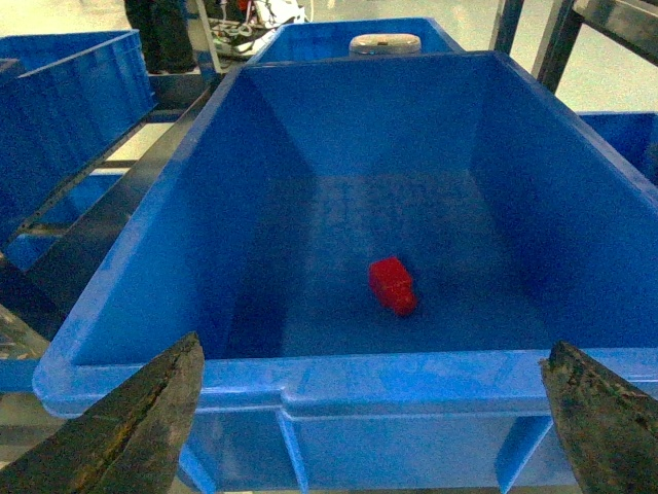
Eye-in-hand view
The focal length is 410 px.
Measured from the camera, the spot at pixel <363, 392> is 0.17 m away.
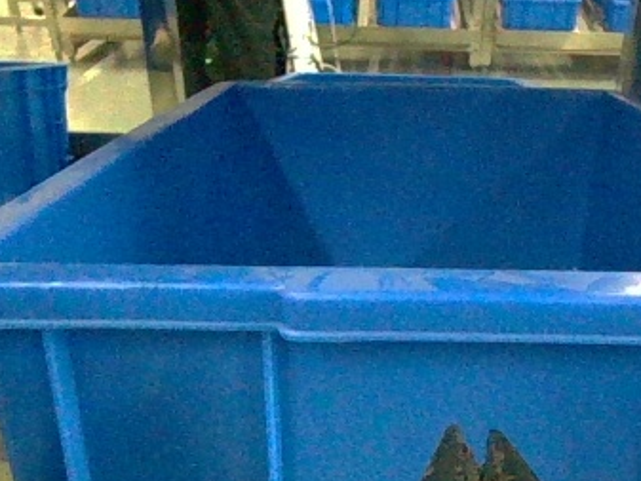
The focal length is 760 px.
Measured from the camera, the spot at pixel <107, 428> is 0.25 m away.
